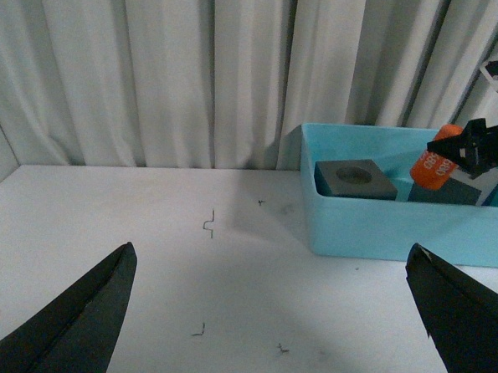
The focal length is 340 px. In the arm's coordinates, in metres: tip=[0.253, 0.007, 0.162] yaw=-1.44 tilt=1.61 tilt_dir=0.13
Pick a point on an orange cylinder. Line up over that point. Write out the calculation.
Orange cylinder: pixel (434, 166)
Where the gripper would land: below the picture
Error right in the picture ≈ 0.269 m
Error up in the picture ≈ 0.324 m
Picture right, in the arm's axes = (cos(yaw), sin(yaw)) = (cos(-1.44), sin(-1.44)) = (0.130, -0.991)
Picture up, in the arm's axes = (-sin(yaw), cos(yaw)) = (0.991, 0.130)
Move = error right · picture right + error up · picture up = 0.269 · (0.130, -0.991) + 0.324 · (0.991, 0.130) = (0.356, -0.224) m
Target = tip + move = (0.253, 0.007) + (0.356, -0.224) = (0.609, -0.217) m
Length of the move = √(0.356² + (-0.224)²) = 0.421 m
Lined up before moving (within 0.02 m)? 0.421 ≥ 0.02, so no
